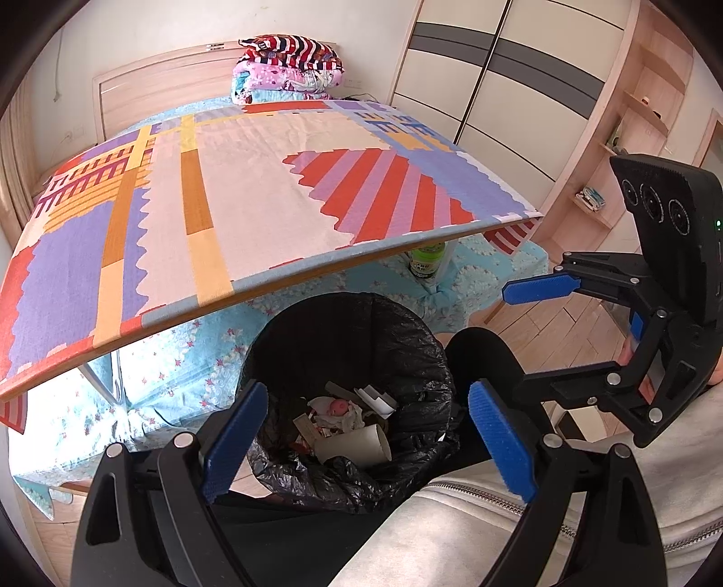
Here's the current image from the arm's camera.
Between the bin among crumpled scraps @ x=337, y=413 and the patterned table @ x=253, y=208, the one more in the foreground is the patterned table.
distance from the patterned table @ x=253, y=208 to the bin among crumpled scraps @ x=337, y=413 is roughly 0.29 m
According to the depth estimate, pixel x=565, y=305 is 1.52 m from the camera.
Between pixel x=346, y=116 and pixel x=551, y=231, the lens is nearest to pixel x=346, y=116.
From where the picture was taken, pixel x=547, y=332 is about 1.32 m away.
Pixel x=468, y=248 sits 0.73 m from the camera.
